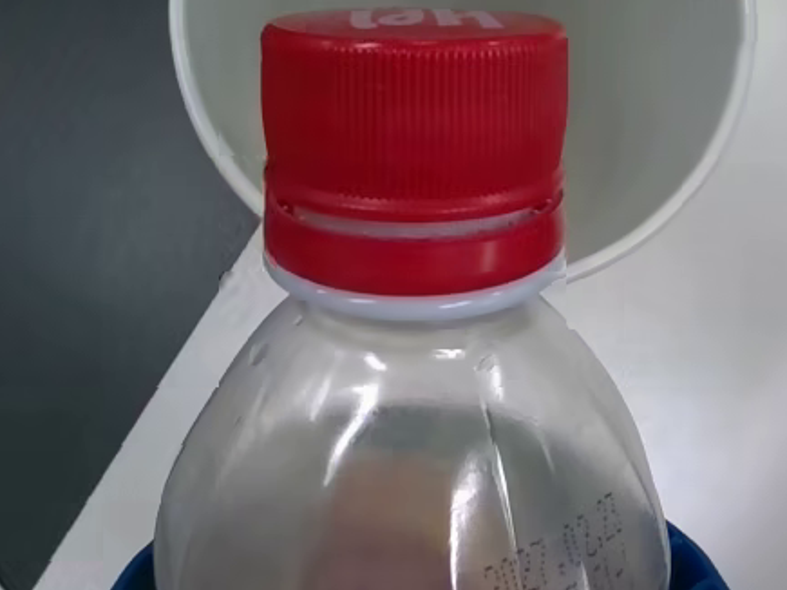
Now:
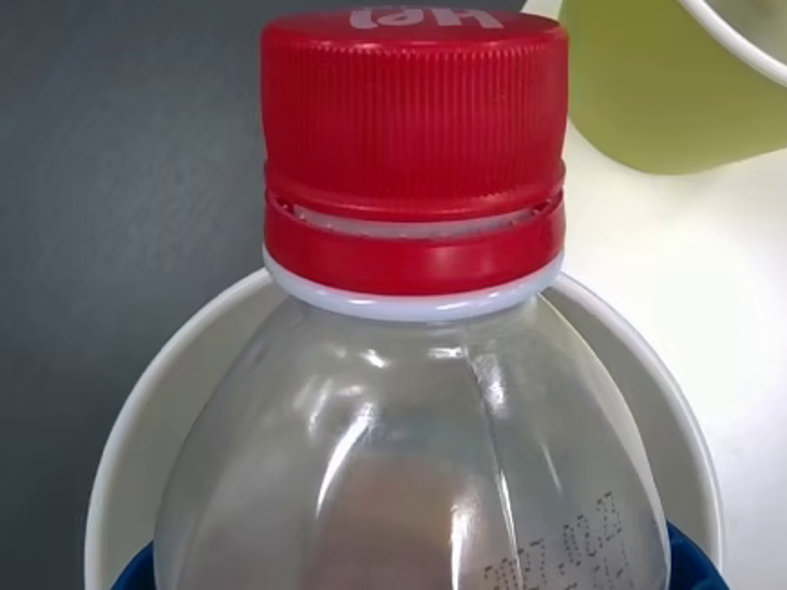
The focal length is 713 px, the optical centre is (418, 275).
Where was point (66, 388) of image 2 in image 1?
[78, 300]
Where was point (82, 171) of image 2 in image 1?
[96, 90]
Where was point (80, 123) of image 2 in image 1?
[95, 45]
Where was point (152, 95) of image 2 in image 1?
[166, 17]
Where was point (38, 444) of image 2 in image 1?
[50, 356]
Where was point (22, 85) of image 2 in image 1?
[38, 10]
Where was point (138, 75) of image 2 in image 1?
out of view
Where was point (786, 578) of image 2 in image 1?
out of view
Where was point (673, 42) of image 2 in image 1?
out of view
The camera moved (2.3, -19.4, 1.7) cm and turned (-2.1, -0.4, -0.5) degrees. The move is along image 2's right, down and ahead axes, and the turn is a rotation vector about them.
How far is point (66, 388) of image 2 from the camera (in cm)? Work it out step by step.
In image 1: (78, 300)
Lens distortion: small
With the camera's turn undone = (78, 300) rotated by (2.1, 0.4, 0.5) degrees = (84, 271)
Disparity in y = 271 - 388 = -117 px
Pixels from centre = 271 - 275 = -4 px
Depth = (focal length * move down - pixels from centre * move ahead) / disparity = (713 * (-19.4) - (-4) * 1.7) / (-117) = (-13832.2 - (-6.8)) / (-117) = -13825.4 / (-117) = 118.2 cm
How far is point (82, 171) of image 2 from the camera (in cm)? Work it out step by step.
In image 1: (96, 90)
Lens distortion: small
With the camera's turn undone = (96, 90) rotated by (2.1, 0.4, 0.5) degrees = (100, 60)
Disparity in y = 60 - 171 = -111 px
Pixels from centre = 60 - 275 = -215 px
Depth = (focal length * move down - pixels from centre * move ahead) / disparity = (713 * (-19.4) - (-215) * 1.7) / (-111) = (-13832.2 - (-365.5)) / (-111) = -13466.7 / (-111) = 121.3 cm
